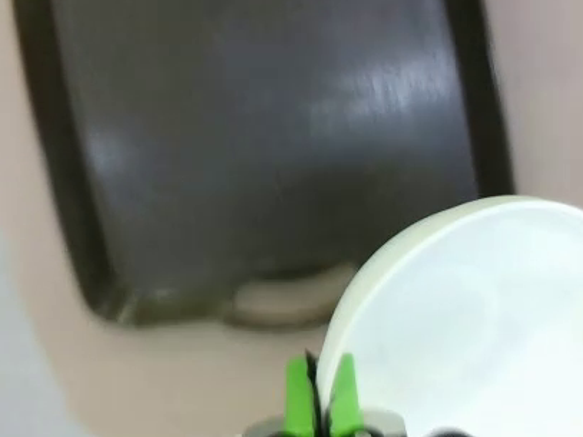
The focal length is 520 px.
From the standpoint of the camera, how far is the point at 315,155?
308 millimetres

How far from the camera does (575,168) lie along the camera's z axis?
13.04 inches

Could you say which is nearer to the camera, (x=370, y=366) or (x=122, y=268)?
(x=370, y=366)

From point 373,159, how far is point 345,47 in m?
0.069

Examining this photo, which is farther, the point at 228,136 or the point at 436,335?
the point at 228,136

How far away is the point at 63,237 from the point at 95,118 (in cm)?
8.0

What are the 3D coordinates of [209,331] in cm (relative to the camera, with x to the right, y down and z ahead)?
(-5.5, 7.7, 34.6)

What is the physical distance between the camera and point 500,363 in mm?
162

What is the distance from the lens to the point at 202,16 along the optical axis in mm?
288

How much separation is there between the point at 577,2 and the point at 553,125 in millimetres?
92

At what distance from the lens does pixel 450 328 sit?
0.159 metres

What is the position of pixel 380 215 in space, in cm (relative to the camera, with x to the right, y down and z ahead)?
(5.5, -0.2, 31.8)

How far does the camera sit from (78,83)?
0.958 feet

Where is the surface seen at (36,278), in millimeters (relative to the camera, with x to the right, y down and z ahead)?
(-180, 44, 336)

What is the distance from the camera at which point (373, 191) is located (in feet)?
1.031

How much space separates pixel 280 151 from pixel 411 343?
0.567 ft

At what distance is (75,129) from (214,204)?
99 mm

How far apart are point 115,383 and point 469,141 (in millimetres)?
297

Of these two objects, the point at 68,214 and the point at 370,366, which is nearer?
the point at 370,366

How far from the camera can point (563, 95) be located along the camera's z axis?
319 mm

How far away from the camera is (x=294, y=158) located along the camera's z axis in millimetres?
307
